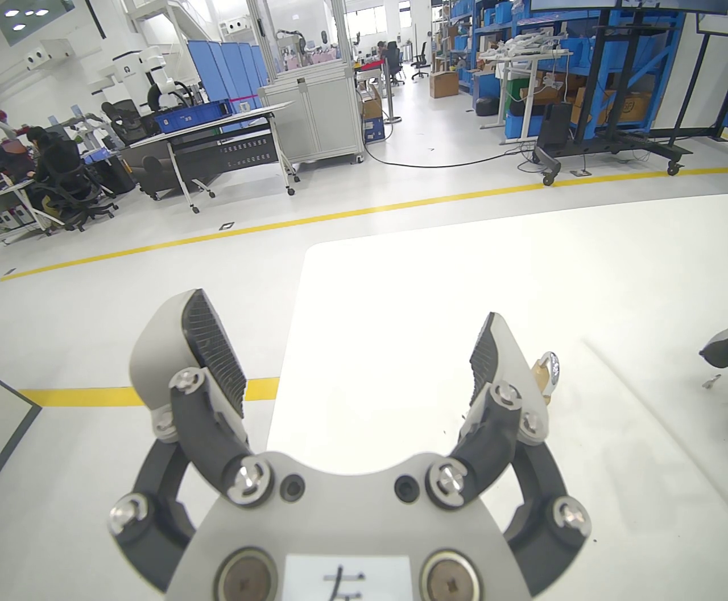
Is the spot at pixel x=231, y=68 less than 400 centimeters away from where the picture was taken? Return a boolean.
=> false
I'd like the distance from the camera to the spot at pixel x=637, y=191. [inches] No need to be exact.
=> 68 inches
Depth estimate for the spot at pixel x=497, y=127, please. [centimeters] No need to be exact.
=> 333 centimeters
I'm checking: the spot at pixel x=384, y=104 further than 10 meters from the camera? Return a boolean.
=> false
